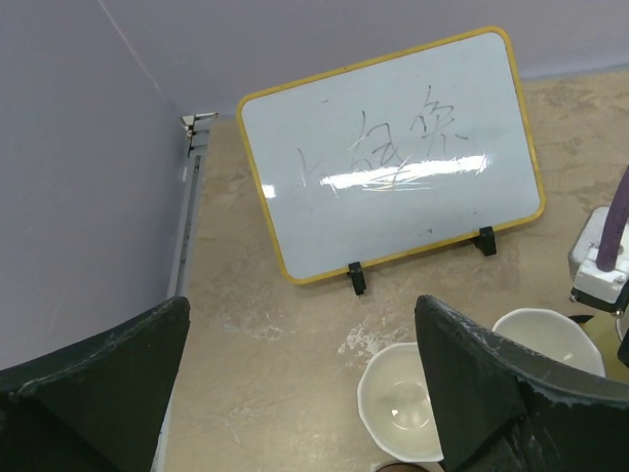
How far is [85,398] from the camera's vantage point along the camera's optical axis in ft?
0.270

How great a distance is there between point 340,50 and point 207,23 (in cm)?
17.4

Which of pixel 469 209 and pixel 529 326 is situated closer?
pixel 529 326

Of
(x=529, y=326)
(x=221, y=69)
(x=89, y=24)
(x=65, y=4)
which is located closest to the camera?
(x=529, y=326)

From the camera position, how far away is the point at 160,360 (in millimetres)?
121

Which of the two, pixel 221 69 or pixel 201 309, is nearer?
pixel 201 309

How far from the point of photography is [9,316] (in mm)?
321

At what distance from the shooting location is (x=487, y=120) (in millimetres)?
421

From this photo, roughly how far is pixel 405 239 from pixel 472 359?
349 millimetres

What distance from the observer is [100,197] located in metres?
0.441

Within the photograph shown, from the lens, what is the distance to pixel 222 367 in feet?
1.465

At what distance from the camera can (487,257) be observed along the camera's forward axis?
44.6 cm

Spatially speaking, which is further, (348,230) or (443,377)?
(348,230)

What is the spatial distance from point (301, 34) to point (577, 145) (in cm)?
37.8

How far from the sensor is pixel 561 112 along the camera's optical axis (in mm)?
512

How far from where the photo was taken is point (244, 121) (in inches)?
16.85

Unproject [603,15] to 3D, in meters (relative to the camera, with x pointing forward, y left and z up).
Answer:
(0.486, -0.361, 0.275)

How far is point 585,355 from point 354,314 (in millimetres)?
221

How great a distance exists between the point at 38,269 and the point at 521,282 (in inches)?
18.68

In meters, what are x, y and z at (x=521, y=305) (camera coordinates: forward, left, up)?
(0.417, -0.220, -0.074)

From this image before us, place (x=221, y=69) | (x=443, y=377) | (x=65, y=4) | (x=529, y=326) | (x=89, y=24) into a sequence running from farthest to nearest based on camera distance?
(x=221, y=69), (x=89, y=24), (x=65, y=4), (x=529, y=326), (x=443, y=377)

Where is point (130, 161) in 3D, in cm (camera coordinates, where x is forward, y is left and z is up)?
(50.3, 23.0, 9.3)

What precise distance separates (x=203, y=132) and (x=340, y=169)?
30.1cm
